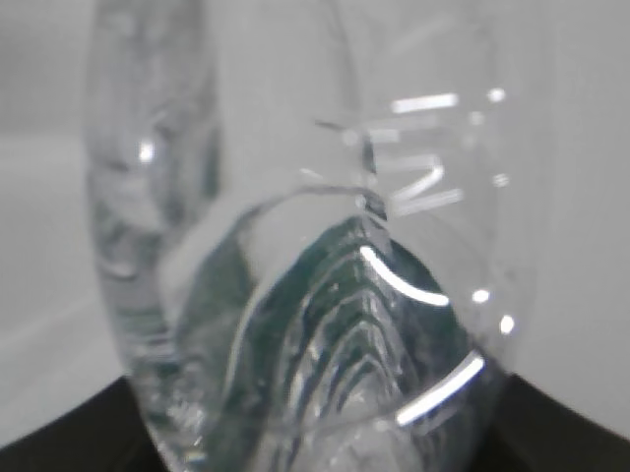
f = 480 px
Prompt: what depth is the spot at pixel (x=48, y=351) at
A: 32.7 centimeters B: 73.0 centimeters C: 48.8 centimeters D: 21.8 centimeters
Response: D: 21.8 centimeters

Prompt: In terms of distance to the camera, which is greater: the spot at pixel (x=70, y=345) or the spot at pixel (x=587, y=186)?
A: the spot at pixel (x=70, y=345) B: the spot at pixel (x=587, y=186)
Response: B: the spot at pixel (x=587, y=186)

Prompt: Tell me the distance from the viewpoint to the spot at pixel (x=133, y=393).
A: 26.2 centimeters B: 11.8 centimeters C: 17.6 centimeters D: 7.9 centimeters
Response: D: 7.9 centimeters

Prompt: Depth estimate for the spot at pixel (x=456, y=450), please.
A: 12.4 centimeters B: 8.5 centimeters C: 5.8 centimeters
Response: B: 8.5 centimeters

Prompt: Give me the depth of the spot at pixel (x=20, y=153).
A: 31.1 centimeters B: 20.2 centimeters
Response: B: 20.2 centimeters

